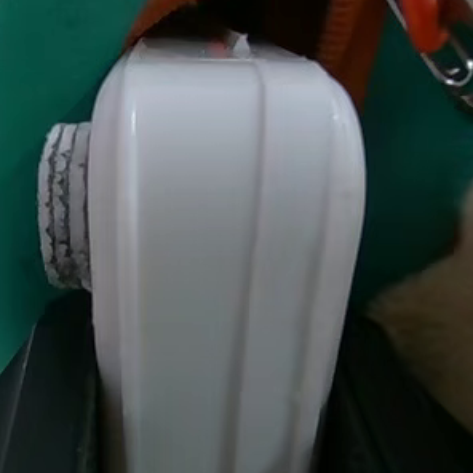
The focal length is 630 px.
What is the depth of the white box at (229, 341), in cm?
6.7
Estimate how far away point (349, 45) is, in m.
0.076
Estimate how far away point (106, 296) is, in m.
0.066
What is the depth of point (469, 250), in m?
0.068
